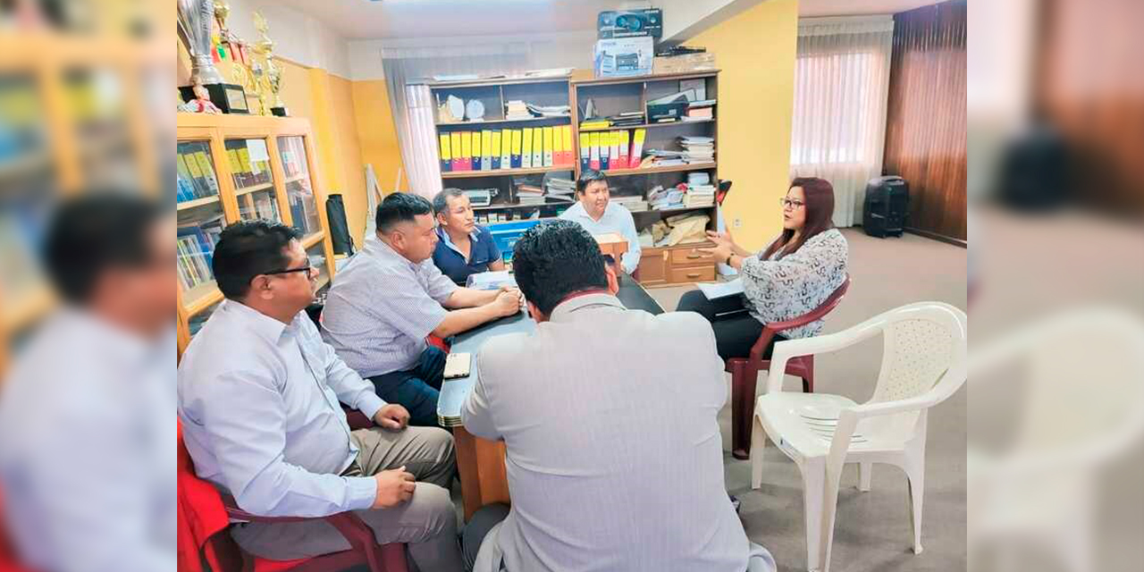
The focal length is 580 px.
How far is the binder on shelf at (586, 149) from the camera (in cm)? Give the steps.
Opposite edges: (584, 132), (586, 170)
Actual size ≈ 28.6 cm
Size in the image = √((586 - 584)² + (170 - 132)²) = 38 px
Depth = focal length · actual size / size in the image = 580 · 28.6 / 38 = 436.5 cm
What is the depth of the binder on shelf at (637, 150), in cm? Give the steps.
Opposite edges: (640, 128), (634, 167)
Actual size ≈ 30.3 cm
Size in the image = √((640 - 634)² + (167 - 128)²) = 39 px
Depth = focal length · actual size / size in the image = 580 · 30.3 / 39 = 450.6 cm
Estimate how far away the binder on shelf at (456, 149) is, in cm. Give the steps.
Opposite edges: (456, 131), (458, 171)
Actual size ≈ 29.8 cm
Size in the image = √((458 - 456)² + (171 - 131)²) = 40 px
Depth = focal length · actual size / size in the image = 580 · 29.8 / 40 = 432.1 cm
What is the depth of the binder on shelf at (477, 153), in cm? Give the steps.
Opposite edges: (476, 131), (477, 170)
Actual size ≈ 29.6 cm
Size in the image = √((477 - 476)² + (170 - 131)²) = 39 px
Depth = focal length · actual size / size in the image = 580 · 29.6 / 39 = 440.2 cm
